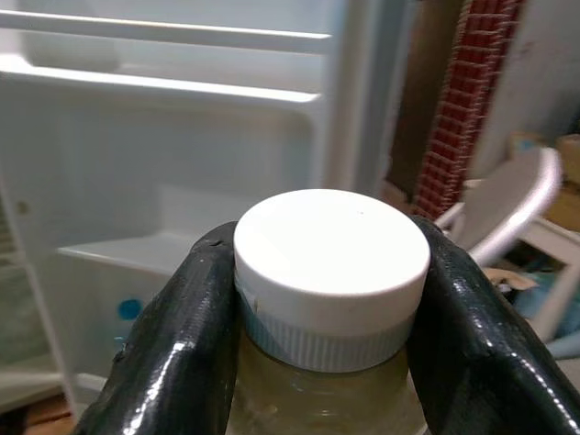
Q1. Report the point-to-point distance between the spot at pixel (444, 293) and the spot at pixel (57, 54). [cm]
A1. 41.7 cm

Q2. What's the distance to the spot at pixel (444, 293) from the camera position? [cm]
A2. 6.6 cm

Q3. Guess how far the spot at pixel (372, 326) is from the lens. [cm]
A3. 6.1 cm

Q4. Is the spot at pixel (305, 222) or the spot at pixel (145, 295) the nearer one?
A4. the spot at pixel (305, 222)

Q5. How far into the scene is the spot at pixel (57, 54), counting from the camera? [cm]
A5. 35.2 cm

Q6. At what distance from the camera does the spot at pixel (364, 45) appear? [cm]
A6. 28.5 cm

